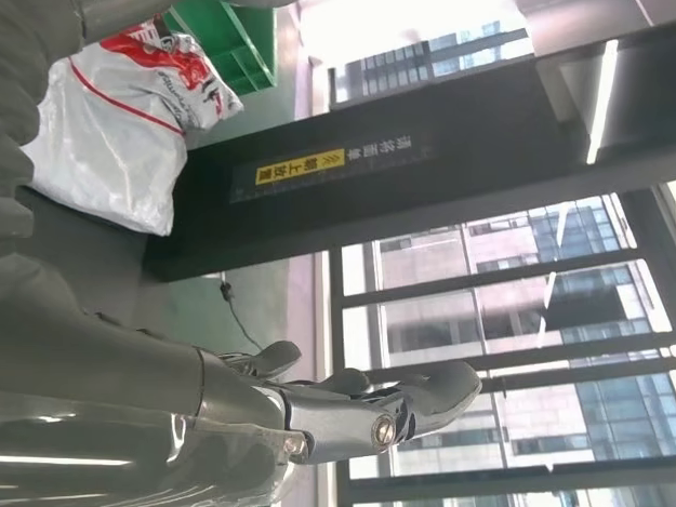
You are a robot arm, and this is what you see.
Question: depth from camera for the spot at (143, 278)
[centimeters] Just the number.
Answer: 48.1

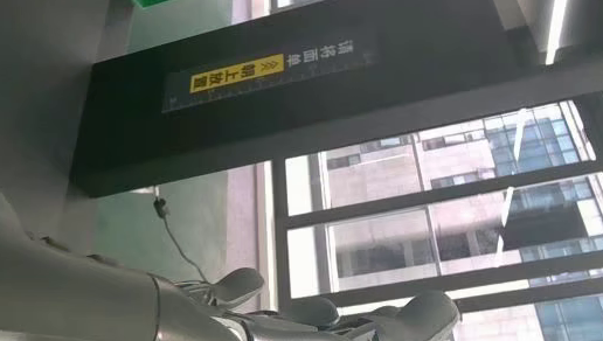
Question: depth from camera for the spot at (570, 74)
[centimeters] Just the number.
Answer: 39.5

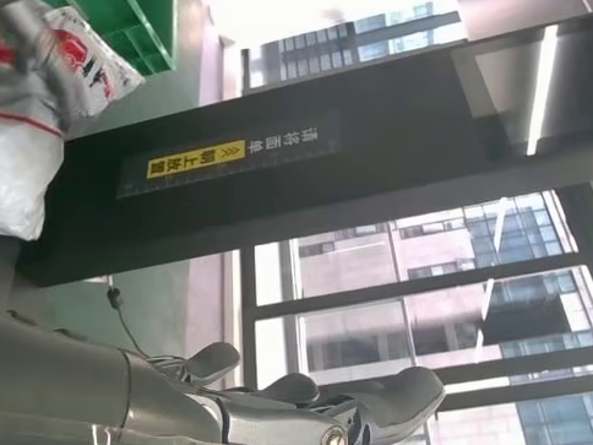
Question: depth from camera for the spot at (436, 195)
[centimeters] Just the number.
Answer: 42.6

